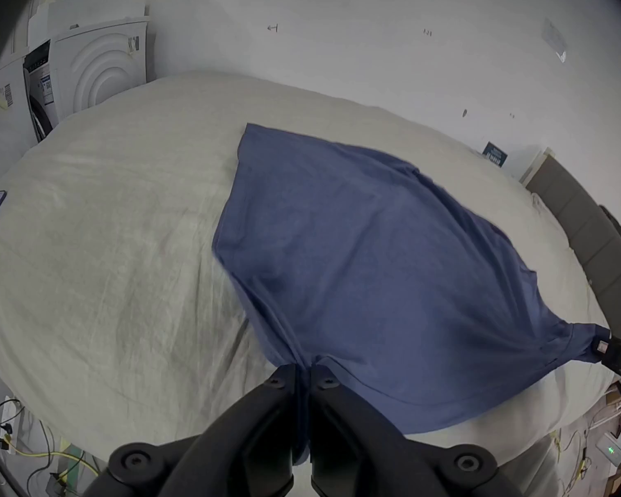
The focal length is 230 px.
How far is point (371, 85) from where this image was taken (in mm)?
895

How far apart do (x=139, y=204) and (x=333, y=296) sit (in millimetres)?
265

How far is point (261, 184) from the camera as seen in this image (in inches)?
11.95

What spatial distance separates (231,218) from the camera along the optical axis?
0.256m

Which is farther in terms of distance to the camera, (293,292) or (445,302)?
(445,302)

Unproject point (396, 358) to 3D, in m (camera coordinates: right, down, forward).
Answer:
(0.087, 0.109, 0.206)

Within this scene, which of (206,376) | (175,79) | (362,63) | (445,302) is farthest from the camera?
(362,63)

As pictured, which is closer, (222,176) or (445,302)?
(445,302)

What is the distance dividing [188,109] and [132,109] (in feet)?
0.595

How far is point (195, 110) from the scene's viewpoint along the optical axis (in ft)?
1.497

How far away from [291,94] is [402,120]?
50.3cm

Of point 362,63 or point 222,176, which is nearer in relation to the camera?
point 222,176

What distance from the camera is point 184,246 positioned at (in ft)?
0.737

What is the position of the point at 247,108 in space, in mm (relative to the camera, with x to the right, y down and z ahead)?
(-155, -359, 514)

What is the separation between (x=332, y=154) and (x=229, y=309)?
12.75 inches

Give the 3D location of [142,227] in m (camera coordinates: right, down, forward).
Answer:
(-0.194, -0.028, 0.224)

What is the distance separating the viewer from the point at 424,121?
38.53 inches

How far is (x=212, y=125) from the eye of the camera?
412 mm

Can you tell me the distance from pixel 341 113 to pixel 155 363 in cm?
78.3

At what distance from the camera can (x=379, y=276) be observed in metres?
0.262

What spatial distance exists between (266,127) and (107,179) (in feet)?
1.061

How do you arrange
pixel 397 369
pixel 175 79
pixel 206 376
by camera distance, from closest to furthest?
pixel 206 376 < pixel 397 369 < pixel 175 79

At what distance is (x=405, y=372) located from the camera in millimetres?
198
